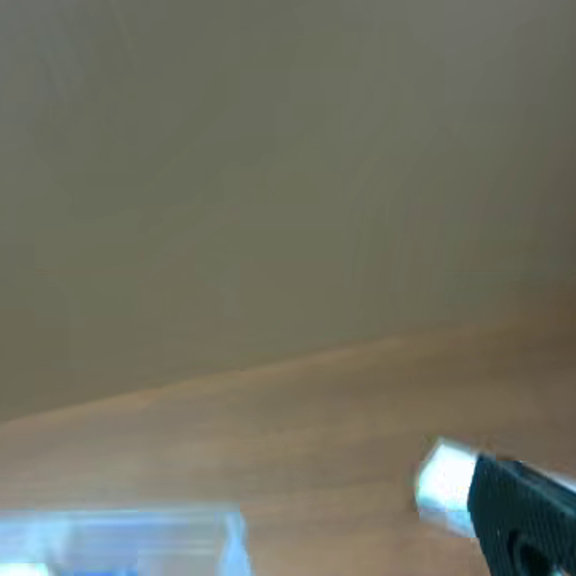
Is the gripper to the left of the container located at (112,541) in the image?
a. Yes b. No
b
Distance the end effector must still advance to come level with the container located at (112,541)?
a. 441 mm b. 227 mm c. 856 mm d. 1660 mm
b
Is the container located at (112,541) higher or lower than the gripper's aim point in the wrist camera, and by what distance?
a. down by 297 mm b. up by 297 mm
a
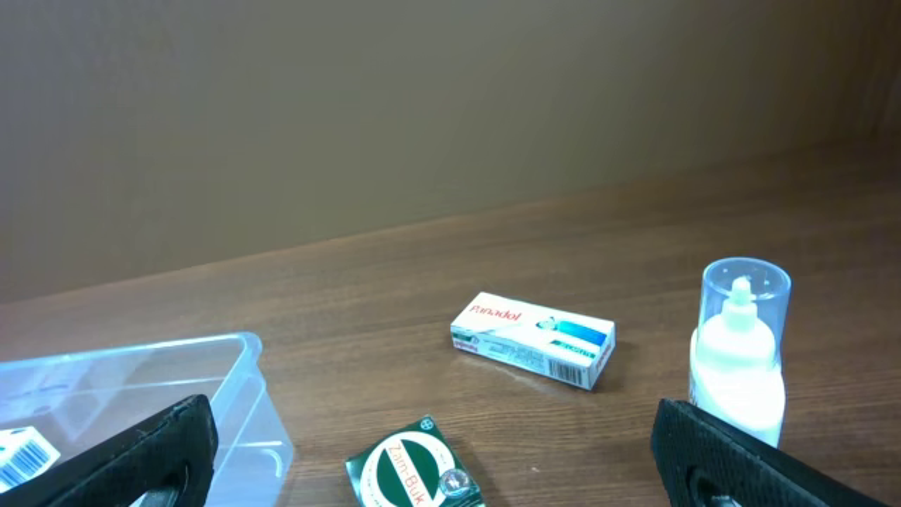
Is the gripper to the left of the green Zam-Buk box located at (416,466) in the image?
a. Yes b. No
b
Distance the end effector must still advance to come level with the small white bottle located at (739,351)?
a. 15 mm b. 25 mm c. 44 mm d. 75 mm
d
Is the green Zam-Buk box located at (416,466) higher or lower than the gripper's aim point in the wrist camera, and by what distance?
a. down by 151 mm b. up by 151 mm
a
